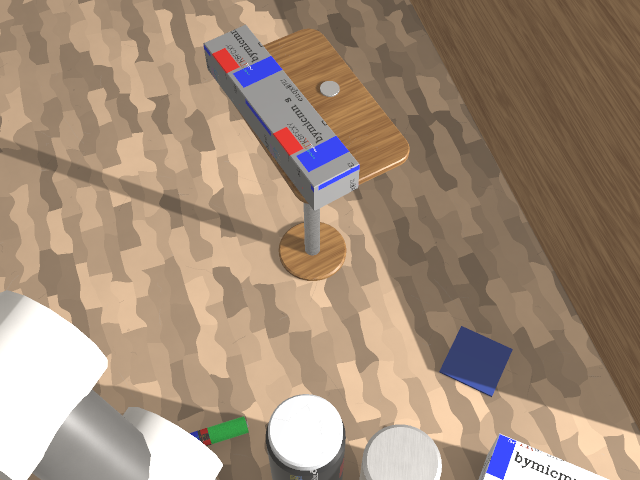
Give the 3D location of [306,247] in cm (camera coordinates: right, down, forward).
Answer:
(-1.6, 0.9, 100.9)

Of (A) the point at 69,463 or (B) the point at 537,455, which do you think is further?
(B) the point at 537,455

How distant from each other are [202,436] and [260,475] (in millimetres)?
73

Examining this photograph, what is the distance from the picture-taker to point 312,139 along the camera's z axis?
735 mm

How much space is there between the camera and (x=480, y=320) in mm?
983

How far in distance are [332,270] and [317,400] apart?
0.822ft

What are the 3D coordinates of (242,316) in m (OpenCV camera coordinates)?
(-0.090, 0.089, 0.985)

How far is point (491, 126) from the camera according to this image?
63.68 inches

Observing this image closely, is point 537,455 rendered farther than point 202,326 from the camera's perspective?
No

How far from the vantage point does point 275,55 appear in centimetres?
83.6

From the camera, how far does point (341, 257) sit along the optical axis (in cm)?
101.7

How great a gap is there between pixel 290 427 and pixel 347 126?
28.2 centimetres

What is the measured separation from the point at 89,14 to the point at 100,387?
23.04 inches

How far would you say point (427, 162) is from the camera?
3.611 feet

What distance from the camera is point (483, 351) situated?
3.145 feet

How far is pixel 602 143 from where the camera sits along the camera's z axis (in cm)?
123.6

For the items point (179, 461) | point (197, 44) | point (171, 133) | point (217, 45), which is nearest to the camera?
point (179, 461)
